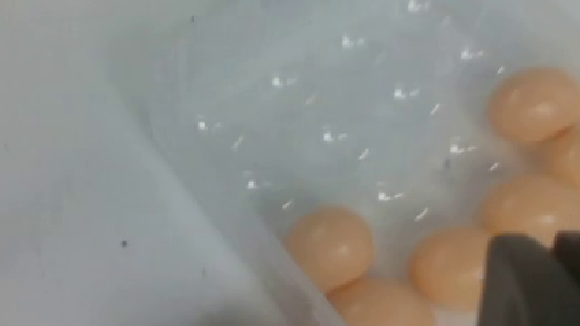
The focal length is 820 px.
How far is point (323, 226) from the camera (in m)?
0.416
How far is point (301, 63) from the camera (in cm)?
51.6
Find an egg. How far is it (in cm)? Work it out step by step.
Location: (541, 102)
Opposite edges: (519, 71), (552, 137)
Apparent span = √((552 - 519)² + (137 - 71)²) = 74 px
True span ≈ 4.2 cm
Distance from the camera = focal length · true span / apparent span = 820 · 4.2 / 74 = 46.5 cm
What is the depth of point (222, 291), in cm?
43.6
